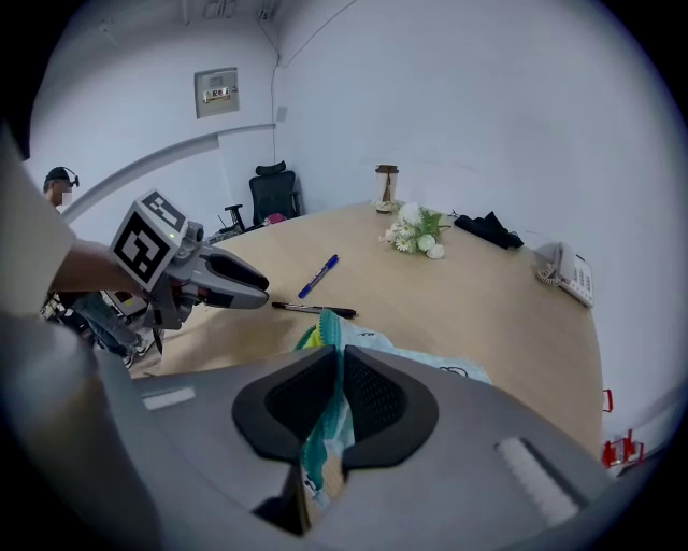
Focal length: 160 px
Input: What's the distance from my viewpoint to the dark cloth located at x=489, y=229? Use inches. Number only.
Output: 18
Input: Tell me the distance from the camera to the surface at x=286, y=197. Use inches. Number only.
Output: 66
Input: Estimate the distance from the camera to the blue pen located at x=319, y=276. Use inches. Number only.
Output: 13
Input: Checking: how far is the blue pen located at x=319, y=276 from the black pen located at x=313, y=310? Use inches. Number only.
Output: 4
